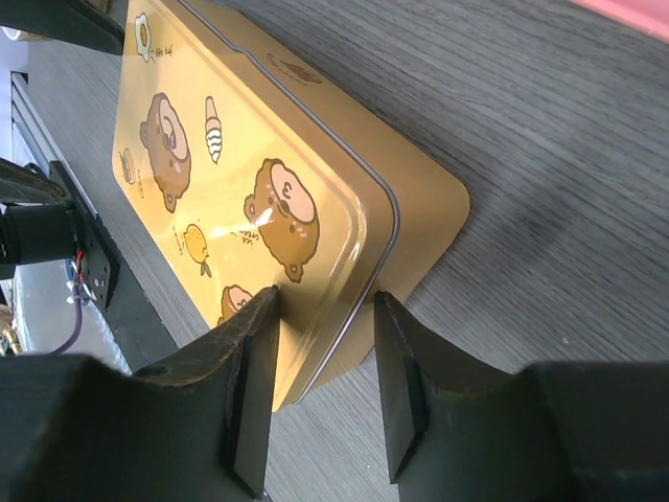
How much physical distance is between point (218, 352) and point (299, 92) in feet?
0.35

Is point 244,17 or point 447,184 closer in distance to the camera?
point 447,184

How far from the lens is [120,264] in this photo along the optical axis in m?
0.41

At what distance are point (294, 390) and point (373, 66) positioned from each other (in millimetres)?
137

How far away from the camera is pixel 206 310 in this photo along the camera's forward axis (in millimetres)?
189

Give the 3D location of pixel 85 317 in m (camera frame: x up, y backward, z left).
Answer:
(-0.084, -0.508, 0.314)

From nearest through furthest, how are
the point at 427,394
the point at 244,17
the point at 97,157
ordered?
the point at 427,394
the point at 244,17
the point at 97,157

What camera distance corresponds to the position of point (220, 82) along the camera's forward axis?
0.498ft

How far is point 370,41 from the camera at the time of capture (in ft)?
0.57

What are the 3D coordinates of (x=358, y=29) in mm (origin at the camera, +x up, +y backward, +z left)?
(96, -178, -10)

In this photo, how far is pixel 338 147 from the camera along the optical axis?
0.429ft

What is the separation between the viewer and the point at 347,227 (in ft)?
0.38

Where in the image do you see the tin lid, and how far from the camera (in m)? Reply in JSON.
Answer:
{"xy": [303, 188], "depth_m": 0.126}

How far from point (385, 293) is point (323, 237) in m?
0.03

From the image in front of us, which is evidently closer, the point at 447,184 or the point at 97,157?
the point at 447,184

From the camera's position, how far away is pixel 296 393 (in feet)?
0.52

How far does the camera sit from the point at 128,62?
8.38 inches

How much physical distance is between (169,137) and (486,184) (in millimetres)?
140
